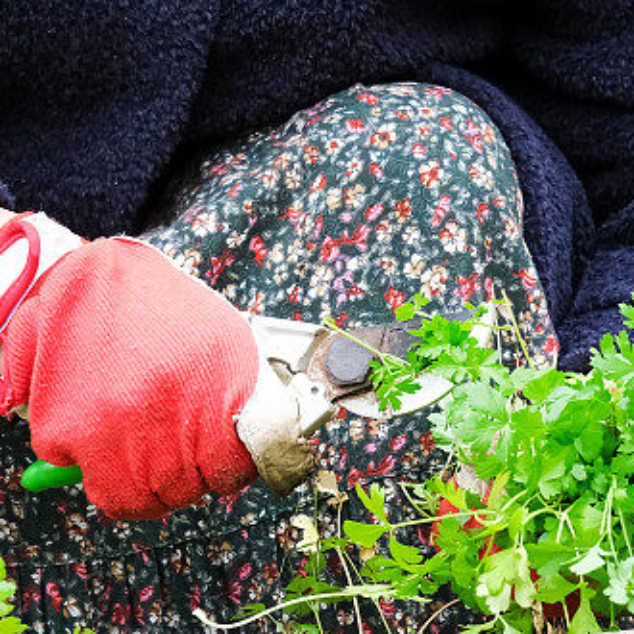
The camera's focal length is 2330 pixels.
the red gardening glove located at (x=106, y=362) observed depth (centimetres) ... 96
depth of the parsley plant located at (x=594, y=485) (centimetres) ... 94
shallower of the spot at (x=389, y=31) and the pruning shears ... pruning shears
the red gardening glove located at (x=106, y=362) / the parsley plant located at (x=594, y=485) distance (centimetres) ... 21
dist the pruning shears located at (x=300, y=394) to the spot at (x=50, y=560) (centimetres) ... 22
nearer the camera, the spot at (x=50, y=560) or the spot at (x=291, y=408) ... spot at (x=291, y=408)
camera-to-spot at (x=93, y=333) distance (centimetres) ... 96
